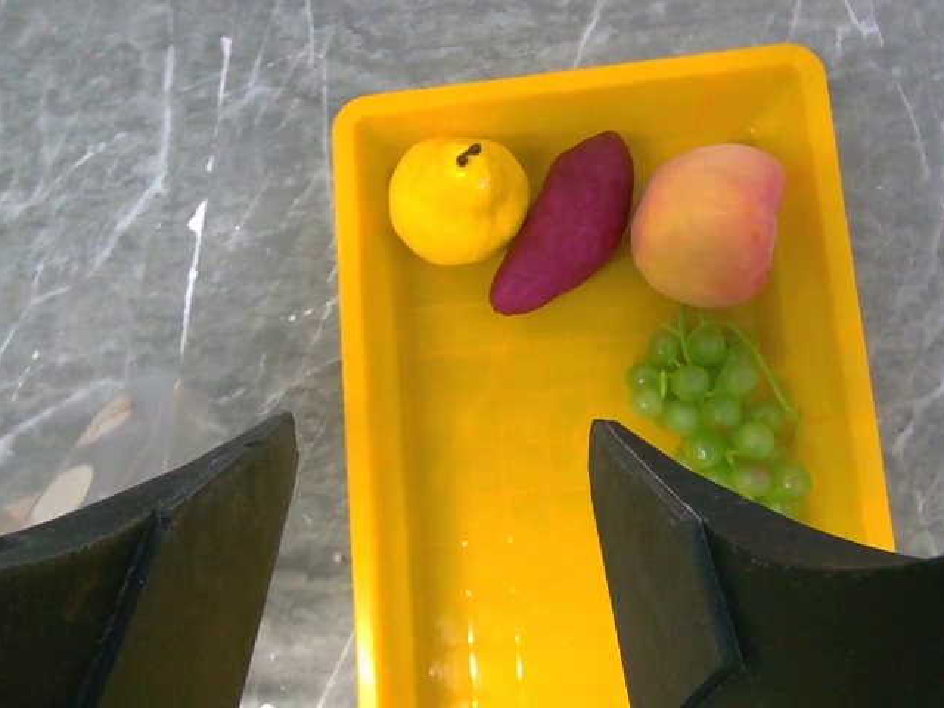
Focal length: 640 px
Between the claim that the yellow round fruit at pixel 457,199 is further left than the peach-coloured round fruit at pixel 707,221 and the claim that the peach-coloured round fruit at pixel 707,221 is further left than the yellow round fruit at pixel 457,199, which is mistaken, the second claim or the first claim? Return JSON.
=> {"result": "the second claim"}
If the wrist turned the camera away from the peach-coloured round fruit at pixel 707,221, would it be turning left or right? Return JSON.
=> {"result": "left"}
